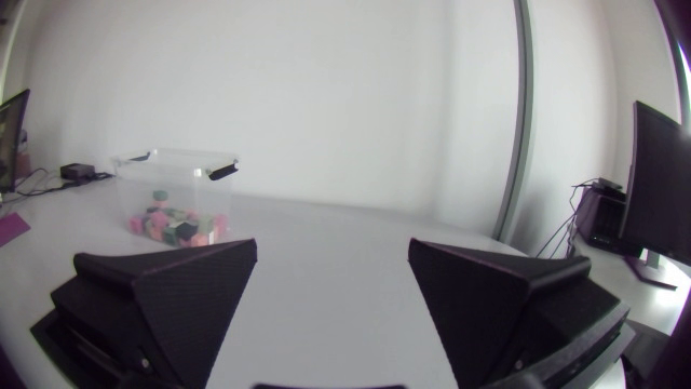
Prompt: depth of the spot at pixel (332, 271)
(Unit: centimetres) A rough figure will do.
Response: 44cm.

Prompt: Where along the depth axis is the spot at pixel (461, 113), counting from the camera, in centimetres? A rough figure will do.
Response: 77cm.

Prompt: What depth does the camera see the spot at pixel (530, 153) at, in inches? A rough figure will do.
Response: 21in.

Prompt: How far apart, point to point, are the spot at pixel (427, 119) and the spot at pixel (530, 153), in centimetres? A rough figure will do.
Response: 37cm.

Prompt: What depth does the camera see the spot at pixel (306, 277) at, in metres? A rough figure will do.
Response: 0.41m.

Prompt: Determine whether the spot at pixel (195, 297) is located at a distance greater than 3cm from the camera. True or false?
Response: True.

